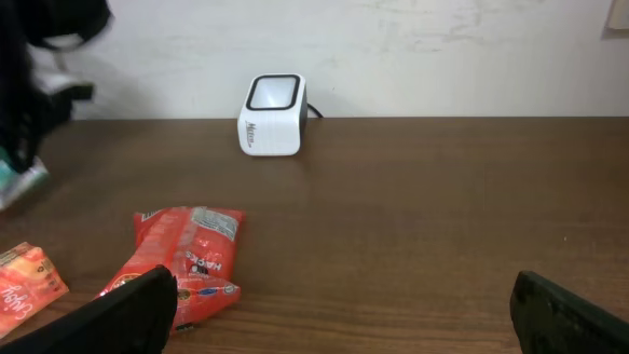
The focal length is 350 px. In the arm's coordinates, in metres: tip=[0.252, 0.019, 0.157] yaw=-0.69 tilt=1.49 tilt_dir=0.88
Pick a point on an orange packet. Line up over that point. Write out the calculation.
Orange packet: pixel (32, 285)
Spot straight below the gripper: below the picture
Offset right in the picture ≈ -0.261 m
Offset up in the picture ≈ 0.131 m
Picture right, in the arm's axes = (cos(yaw), sin(yaw)) = (cos(-0.69), sin(-0.69)) = (0.771, -0.637)
Picture up, in the arm's axes = (-sin(yaw), cos(yaw)) = (0.637, 0.771)
Move = offset right * picture right + offset up * picture up = -0.261 * (0.771, -0.637) + 0.131 * (0.637, 0.771) = (-0.118, 0.267) m
Goal = tip + move = (0.252, 0.019) + (-0.118, 0.267) = (0.134, 0.286) m
Distance to move = sqrt((-0.118)^2 + 0.267^2) = 0.292 m
Lined up before the move (within 0.02 m)? 0.292 >= 0.02, so no
